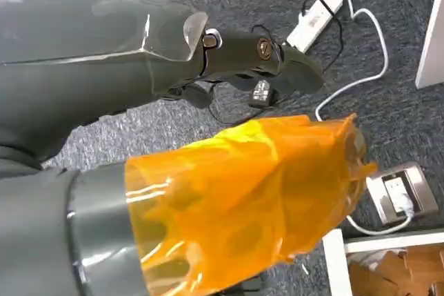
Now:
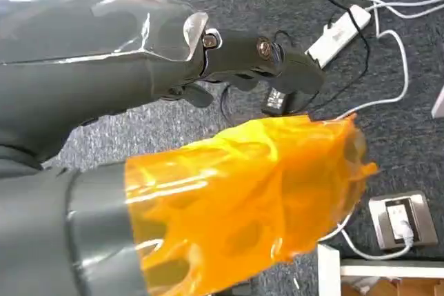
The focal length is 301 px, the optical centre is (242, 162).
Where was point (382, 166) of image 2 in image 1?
[375, 143]
